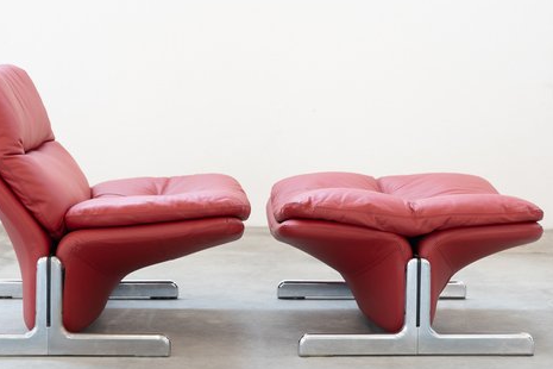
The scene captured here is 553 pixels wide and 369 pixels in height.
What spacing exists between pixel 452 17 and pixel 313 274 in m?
1.72

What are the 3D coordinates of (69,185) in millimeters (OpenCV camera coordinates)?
(-613, 2, 3171)

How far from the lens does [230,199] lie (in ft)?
9.69

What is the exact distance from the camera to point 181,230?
9.58 ft

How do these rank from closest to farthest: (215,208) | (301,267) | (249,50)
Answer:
(215,208)
(301,267)
(249,50)

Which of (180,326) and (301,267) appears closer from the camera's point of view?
(180,326)

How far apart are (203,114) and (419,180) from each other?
6.23 ft

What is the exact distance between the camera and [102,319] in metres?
3.36

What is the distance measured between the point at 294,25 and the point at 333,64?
0.27m

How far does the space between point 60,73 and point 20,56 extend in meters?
0.21

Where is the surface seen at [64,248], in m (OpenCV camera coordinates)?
(-0.58, 0.17, 2.93)

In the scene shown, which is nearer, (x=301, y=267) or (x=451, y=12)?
(x=301, y=267)

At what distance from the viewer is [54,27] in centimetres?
525

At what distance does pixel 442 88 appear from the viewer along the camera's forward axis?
534 cm

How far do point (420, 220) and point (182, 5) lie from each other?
261 centimetres

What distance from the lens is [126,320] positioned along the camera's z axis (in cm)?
336

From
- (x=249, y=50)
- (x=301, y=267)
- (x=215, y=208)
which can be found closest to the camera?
(x=215, y=208)

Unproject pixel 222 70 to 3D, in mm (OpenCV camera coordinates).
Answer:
(-264, -560, 5280)

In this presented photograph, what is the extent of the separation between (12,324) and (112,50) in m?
2.24

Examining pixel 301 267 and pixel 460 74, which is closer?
pixel 301 267

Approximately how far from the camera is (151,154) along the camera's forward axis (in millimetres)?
5315

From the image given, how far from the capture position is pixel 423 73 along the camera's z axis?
533cm

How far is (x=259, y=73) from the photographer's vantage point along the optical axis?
17.3 feet
